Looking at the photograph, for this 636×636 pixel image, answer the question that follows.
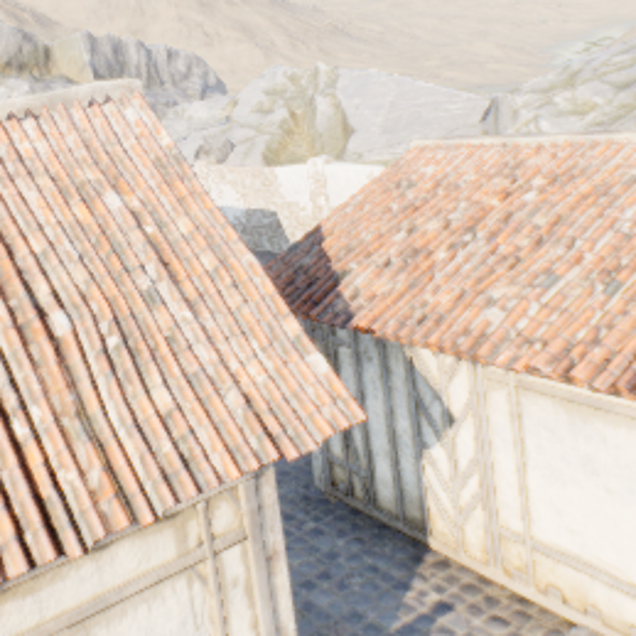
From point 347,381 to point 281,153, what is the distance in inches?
886

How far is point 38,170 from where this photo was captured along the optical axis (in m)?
6.98

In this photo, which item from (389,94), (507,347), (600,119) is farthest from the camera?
(389,94)

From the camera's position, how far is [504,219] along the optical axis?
32.0ft

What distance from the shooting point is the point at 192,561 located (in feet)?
20.0

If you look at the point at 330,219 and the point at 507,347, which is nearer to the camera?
the point at 507,347

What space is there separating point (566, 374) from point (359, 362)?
12.0ft

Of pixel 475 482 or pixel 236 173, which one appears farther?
pixel 236 173

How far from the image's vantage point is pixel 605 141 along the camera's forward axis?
34.6 ft

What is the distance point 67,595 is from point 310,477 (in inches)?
278

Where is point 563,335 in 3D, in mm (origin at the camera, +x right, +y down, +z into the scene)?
(2037, 74, 7589)

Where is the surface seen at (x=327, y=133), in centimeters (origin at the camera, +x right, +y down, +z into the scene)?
(27, -734, 3103)

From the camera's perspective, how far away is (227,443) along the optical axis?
6.25 m

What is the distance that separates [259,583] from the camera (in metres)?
6.56

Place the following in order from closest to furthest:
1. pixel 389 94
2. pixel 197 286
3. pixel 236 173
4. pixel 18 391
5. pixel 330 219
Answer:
pixel 18 391, pixel 197 286, pixel 330 219, pixel 236 173, pixel 389 94

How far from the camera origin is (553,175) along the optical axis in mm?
10174

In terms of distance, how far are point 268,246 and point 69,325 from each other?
70.9 ft

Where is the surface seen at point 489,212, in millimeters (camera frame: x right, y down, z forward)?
(1978, -1346, 10078)

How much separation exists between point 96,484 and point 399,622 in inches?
188

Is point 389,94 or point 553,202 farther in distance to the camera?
point 389,94

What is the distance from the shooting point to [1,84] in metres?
44.7

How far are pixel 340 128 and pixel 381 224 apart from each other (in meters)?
21.1

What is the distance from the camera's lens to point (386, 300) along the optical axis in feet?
29.8
